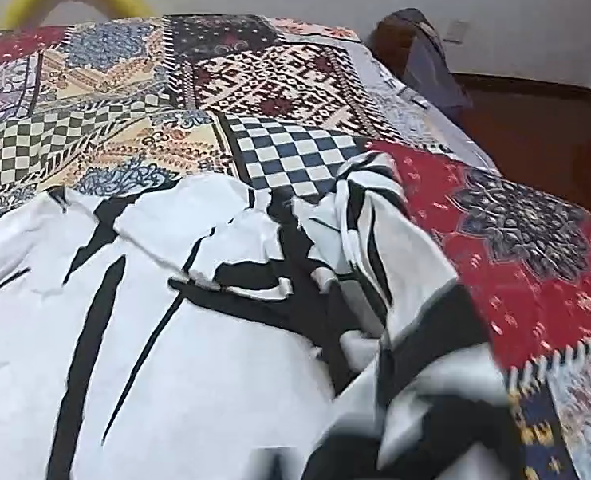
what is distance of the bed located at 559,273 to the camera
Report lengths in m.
0.292 m.
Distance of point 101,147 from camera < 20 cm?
No.
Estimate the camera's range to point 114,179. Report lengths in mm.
348 mm.
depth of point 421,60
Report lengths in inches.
54.4 in.
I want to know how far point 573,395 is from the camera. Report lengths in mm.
243 mm.
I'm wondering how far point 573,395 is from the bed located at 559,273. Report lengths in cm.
8.6 cm.
